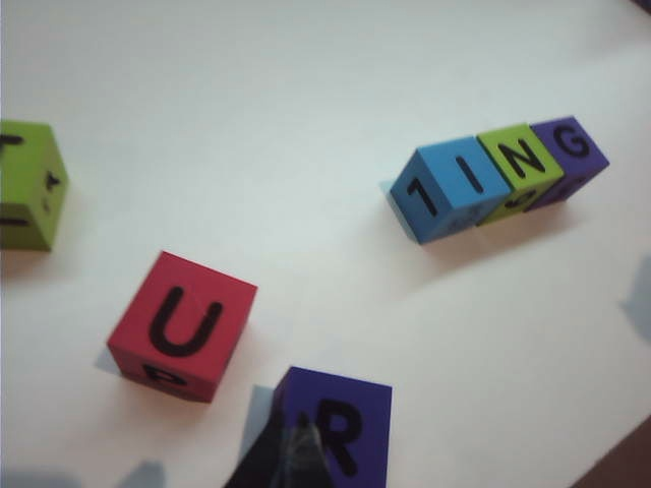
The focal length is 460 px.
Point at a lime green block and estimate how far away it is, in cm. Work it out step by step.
Position in the image: (33, 172)
Edges: (34, 123), (34, 249)
Size in pixels = 249 - 123 = 126 px
Actual size ~ 6.8 cm
Distance from the camera = focal length * actual size / size in pixels = 460 * 6.8 / 126 = 24.8 cm
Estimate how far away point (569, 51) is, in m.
0.515
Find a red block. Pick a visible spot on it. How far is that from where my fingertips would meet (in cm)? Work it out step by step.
Where the fingertips would meet: at (289, 430), depth ~ 9.5 cm
Red block: at (173, 341), depth ~ 20.7 cm
Ahead = object depth - fingertip depth = 20.7 - 9.5 = 11.2 cm
Right of the fingertips ~ -6.3 cm
Down from the fingertips ~ 0.5 cm
Straight-line distance = sqrt(ahead**2 + right**2 + down**2) = sqrt(11.2**2 + (-6.3)**2 + 0.5**2) = 12.9 cm
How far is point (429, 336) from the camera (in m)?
0.298
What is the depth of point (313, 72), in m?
0.392
